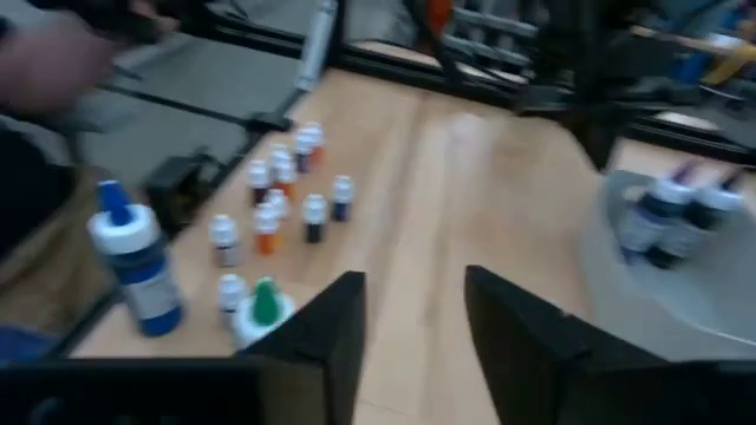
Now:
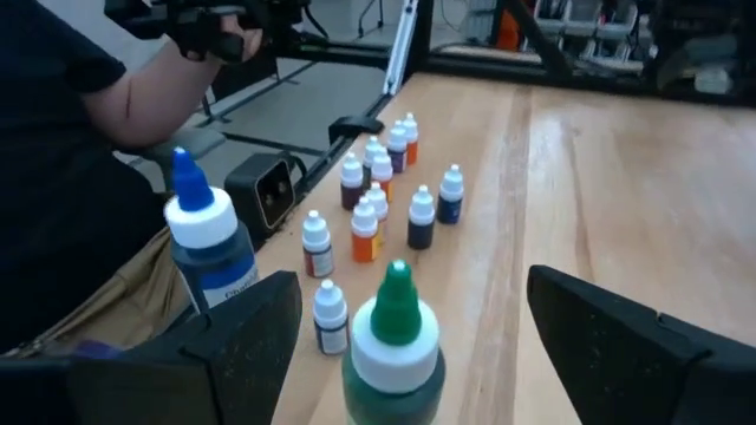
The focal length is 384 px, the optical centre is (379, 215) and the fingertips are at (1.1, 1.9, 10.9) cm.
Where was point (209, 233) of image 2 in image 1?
[133, 242]
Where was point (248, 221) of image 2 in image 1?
[162, 217]
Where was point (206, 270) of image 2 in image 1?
[130, 269]
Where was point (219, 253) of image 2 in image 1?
[140, 256]
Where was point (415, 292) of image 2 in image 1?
[279, 295]
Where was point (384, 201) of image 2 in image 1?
[286, 203]
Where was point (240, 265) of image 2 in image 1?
[157, 264]
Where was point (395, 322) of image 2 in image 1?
[266, 313]
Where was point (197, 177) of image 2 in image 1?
[123, 200]
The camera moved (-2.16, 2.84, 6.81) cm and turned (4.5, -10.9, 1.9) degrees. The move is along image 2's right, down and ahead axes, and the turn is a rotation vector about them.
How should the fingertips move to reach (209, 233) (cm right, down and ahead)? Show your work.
Same point in image 1: (133, 242)
Lens distortion: small
With the camera's turn undone = (133, 242) rotated by (-4.5, 10.9, -1.9) degrees = (226, 275)
Shift in y = 275 - 233 = 42 px
Pixels from centre = 275 - 215 = 60 px
Depth = (focal length * move down - pixels from centre * move ahead) / shift = (384 * 2.84 - 60 * 6.81) / 42 = (1090.56 - 408.6) / 42 = 681.96 / 42 = 16.2 cm
Right of the camera = (x - centre x) * depth / focal length = (209 - 379) * 16.2 / 384 = -7.2 cm
Down from the camera = (y - centre y) * depth / focal length = (233 - 215) * 16.2 / 384 = 0.8 cm
Offset = (right, down, depth) - fingertips = (-7.2, 0.8, 16.2) - (1.1, 1.9, 10.9) = (-8.3, -1.1, 5.3) cm
If I closed now, would that point be between the fingertips? no
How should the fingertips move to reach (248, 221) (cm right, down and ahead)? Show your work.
Same point in image 1: (162, 217)
Lens distortion: small
With the camera's turn undone = (162, 217) rotated by (-4.5, 10.9, -1.9) degrees = (250, 251)
Shift in y = 251 - 221 = 30 px
Pixels from centre = 251 - 215 = 36 px
Depth = (focal length * move down - pixels from centre * move ahead) / shift = (384 * 2.84 - 36 * 6.81) / 30 = (1090.56 - 245.16) / 30 = 845.4 / 30 = 28.2 cm
Right of the camera = (x - centre x) * depth / focal length = (248 - 379) * 28.2 / 384 = -9.6 cm
Down from the camera = (y - centre y) * depth / focal length = (221 - 215) * 28.2 / 384 = 0.4 cm
Offset = (right, down, depth) - fingertips = (-9.6, 0.4, 28.2) - (1.1, 1.9, 10.9) = (-10.7, -1.5, 17.3) cm
If I closed now, would that point be between the fingertips? no
